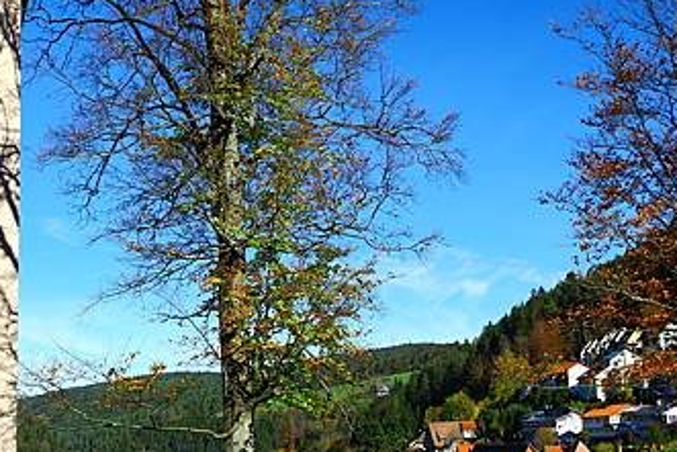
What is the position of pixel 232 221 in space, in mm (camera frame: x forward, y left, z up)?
(12685, 1266, 52)

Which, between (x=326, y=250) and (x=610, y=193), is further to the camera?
(x=610, y=193)

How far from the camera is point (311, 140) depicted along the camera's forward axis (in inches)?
516

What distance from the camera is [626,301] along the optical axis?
1670 cm

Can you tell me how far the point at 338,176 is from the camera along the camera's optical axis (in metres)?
13.1

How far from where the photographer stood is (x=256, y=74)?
1320cm

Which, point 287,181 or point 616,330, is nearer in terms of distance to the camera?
point 287,181

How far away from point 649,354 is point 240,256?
21.8 feet

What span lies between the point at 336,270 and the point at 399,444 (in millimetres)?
8859

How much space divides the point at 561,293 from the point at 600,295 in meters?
56.2

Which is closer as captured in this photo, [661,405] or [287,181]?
[287,181]

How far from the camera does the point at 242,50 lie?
13.2 meters

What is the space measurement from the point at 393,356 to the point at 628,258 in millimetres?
4358

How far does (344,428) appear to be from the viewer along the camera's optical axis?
13400 mm

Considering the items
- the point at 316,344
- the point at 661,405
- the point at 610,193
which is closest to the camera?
the point at 316,344

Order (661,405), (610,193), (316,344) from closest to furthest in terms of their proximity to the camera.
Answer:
(316,344)
(610,193)
(661,405)

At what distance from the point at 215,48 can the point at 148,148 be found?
152 centimetres

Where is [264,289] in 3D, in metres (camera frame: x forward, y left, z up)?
(12.67, 0.87, -0.75)

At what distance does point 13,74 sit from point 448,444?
2507 inches

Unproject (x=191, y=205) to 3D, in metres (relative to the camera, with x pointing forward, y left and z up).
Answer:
(12.64, 1.75, 0.25)

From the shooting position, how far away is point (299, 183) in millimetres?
12882

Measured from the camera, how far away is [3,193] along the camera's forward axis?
13.8m

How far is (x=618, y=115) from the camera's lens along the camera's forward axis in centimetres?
1705
